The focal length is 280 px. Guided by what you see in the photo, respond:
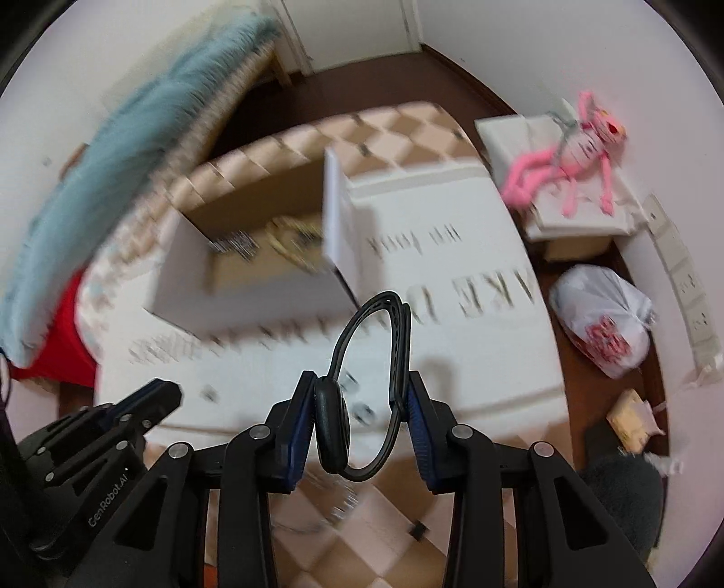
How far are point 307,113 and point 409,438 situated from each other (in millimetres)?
1595

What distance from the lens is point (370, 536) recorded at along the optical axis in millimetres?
153

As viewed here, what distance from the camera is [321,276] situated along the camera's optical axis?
17.1 cm

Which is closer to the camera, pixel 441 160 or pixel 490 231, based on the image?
pixel 490 231

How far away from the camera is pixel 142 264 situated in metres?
0.339

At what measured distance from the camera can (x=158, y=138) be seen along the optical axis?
41.7 cm

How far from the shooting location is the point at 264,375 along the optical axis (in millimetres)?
221

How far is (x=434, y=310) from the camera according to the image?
0.210 m

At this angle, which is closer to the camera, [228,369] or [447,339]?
[447,339]

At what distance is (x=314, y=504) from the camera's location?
0.171 meters

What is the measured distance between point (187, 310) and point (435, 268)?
0.208 m

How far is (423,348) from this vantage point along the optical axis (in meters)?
0.200

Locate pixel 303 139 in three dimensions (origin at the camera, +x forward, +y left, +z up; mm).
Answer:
(346, 81, 243)

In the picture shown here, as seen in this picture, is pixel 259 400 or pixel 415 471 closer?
pixel 415 471

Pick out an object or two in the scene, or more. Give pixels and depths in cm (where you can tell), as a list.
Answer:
- pink plush toy (570, 158): 46.4 cm
- box (254, 290): 17.9 cm
- black band-shaped bracelet (376, 362)
- white plastic bag (602, 326)

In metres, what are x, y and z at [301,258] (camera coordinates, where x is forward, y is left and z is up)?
(0.255, 0.055, 0.046)

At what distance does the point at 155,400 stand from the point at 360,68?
2.160m

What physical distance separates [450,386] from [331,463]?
11.8 centimetres
